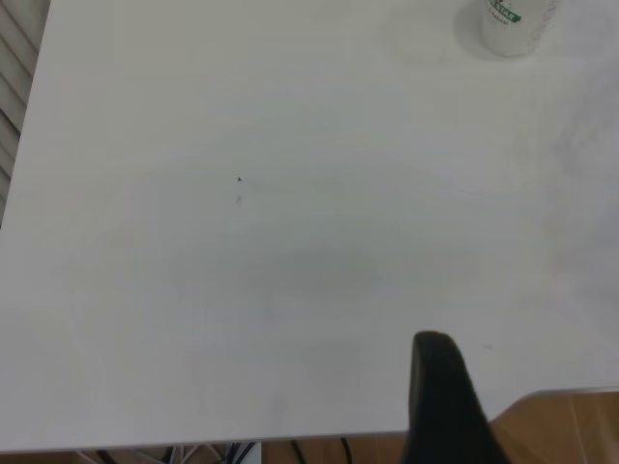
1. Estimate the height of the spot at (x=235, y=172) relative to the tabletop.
Its height is 0 in.
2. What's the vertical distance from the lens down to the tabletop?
The camera is at 19 in.
